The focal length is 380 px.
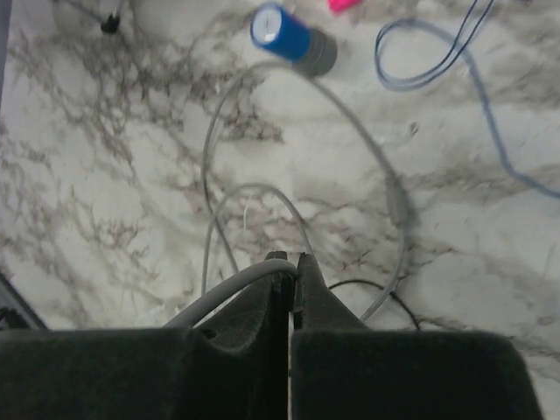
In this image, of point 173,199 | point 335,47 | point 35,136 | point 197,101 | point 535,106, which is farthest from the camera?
point 35,136

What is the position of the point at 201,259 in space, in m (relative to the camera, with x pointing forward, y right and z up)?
(0.370, -0.074, -0.048)

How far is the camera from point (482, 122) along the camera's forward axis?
21.9cm

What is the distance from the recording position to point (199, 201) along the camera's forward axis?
36.9 centimetres

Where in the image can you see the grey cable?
[233, 287]

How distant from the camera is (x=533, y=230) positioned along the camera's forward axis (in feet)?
0.673

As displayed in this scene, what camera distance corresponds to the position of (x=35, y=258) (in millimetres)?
583

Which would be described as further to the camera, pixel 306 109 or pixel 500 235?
pixel 306 109

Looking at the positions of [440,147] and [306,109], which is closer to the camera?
[440,147]

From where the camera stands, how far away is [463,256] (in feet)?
0.749

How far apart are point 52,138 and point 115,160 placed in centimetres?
15.1

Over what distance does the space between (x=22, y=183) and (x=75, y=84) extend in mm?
205

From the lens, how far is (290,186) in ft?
0.999

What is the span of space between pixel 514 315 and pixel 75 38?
1.807 ft

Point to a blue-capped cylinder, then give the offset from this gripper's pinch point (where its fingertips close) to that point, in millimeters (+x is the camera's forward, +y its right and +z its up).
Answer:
(285, 35), offset (83, -2, 126)

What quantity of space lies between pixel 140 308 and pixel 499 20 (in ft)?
1.384

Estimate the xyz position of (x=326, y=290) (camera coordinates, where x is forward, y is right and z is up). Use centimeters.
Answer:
(10.2, 1.3, -2.2)

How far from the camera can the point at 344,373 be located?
3.0cm

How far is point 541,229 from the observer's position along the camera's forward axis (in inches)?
7.98
